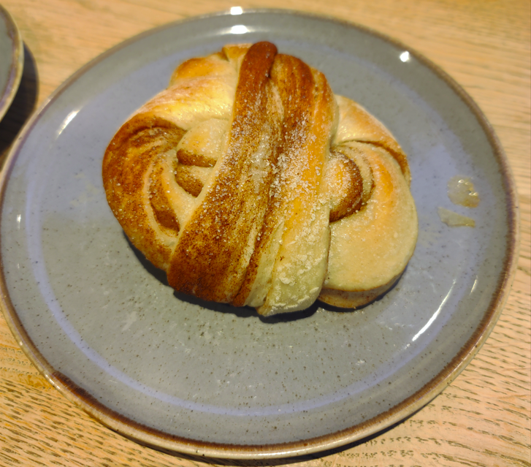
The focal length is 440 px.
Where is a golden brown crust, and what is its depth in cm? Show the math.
Pixel: (261, 185)
Opposite edges: (118, 132), (414, 242)
Apparent span = sqrt((414 - 118)^2 + (242 - 132)^2) = 316 px
Real span ≈ 12.0 cm
Distance = focal length * real span / apparent span = 440 * 12.0 / 316 = 16.7 cm
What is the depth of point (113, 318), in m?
0.185
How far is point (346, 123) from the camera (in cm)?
18.2
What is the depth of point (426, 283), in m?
0.194
